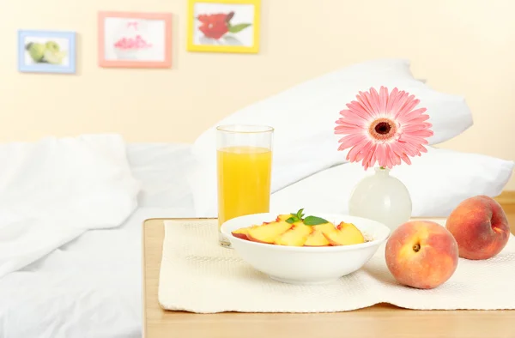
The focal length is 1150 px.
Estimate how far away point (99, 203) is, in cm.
203.0
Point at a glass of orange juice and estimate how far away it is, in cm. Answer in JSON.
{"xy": [243, 172], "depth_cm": 135.0}
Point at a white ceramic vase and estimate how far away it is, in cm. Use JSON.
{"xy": [381, 199], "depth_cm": 137.4}
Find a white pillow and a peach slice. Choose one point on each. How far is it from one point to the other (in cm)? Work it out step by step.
White pillow: pixel (318, 123), depth ≈ 196.5 cm
Peach slice: pixel (268, 232), depth ≈ 120.2 cm
Gap in the image plane ≈ 17.0 cm
Depth gap = 196.5 − 120.2 = 76.3 cm
Distance = √(gap in the image plane² + depth gap²) = √(17.0² + 76.3²) = 78.2 cm
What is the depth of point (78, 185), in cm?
212.5
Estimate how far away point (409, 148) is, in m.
1.32
